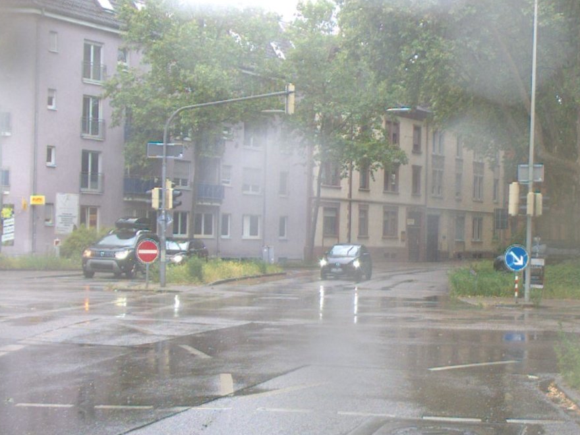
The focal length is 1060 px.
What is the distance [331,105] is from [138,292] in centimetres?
3536

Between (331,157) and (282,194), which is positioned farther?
(282,194)

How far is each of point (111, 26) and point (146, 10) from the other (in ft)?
7.63

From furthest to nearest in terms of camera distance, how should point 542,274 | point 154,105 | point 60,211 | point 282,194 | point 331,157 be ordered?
point 282,194 → point 331,157 → point 60,211 → point 154,105 → point 542,274

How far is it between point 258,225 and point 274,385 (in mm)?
58524

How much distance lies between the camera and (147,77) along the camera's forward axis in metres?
53.2

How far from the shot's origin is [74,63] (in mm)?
56400

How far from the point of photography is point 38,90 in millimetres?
54474

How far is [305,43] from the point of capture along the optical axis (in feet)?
206

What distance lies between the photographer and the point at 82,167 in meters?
56.8

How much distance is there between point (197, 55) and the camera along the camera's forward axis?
183 feet

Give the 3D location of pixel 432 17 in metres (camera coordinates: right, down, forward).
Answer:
(4.52, -6.03, 33.54)

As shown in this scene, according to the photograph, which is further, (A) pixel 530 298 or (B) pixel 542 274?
(B) pixel 542 274

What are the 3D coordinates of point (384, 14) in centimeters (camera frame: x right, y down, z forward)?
(312, -635, 3496)

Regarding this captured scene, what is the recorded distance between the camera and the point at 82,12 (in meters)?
56.7

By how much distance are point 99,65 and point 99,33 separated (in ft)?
5.49

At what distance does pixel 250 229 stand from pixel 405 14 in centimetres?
3564

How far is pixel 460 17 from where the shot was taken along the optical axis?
109 ft

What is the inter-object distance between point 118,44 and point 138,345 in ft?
104

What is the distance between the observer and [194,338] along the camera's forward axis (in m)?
30.3

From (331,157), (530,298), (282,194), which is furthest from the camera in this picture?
(282,194)

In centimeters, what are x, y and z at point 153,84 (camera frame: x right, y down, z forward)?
(-666, -625, 5360)

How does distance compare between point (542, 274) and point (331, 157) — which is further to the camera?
point (331, 157)
